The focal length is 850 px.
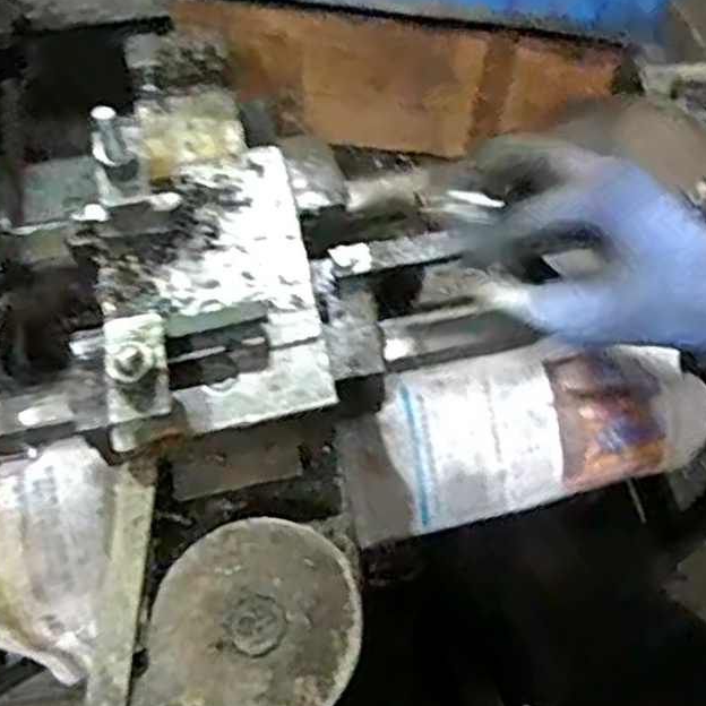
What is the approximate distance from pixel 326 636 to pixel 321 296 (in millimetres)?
204

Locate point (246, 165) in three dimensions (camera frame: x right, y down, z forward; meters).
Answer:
(-0.065, -0.116, 0.522)

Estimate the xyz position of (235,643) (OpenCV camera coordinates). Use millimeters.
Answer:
(-54, 135, 426)

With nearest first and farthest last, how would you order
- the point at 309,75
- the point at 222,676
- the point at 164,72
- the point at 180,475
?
1. the point at 222,676
2. the point at 180,475
3. the point at 164,72
4. the point at 309,75

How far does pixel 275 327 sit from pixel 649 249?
209mm

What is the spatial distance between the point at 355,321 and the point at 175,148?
6.76 inches

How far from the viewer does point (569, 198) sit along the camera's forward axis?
0.349 metres

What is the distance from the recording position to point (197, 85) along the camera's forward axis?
611 mm

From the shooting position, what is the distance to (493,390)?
616 millimetres

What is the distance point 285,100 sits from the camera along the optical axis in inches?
28.37

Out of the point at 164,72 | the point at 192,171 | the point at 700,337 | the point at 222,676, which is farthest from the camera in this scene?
the point at 164,72

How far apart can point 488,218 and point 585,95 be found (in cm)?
33.1

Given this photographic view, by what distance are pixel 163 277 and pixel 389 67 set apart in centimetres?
30.0

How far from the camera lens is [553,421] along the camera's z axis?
0.619 m

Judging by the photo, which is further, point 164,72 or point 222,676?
point 164,72

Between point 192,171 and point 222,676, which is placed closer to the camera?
point 222,676

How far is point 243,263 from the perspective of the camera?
0.490 metres

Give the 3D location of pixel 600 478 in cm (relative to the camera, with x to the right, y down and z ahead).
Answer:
(18.4, 9.2, 63.5)

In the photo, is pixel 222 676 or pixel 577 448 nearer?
pixel 222 676

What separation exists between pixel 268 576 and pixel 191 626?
0.041 m

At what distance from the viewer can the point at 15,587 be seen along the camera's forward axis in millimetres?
612

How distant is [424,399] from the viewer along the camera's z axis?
0.620m

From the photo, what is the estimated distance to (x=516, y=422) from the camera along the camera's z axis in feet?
2.034
